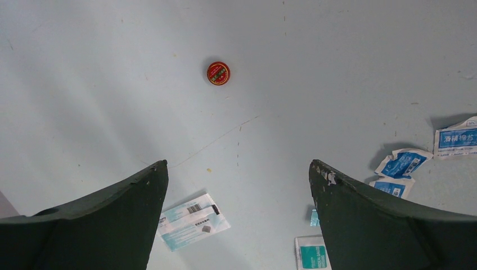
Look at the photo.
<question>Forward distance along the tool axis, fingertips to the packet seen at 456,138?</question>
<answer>8.6 cm</answer>
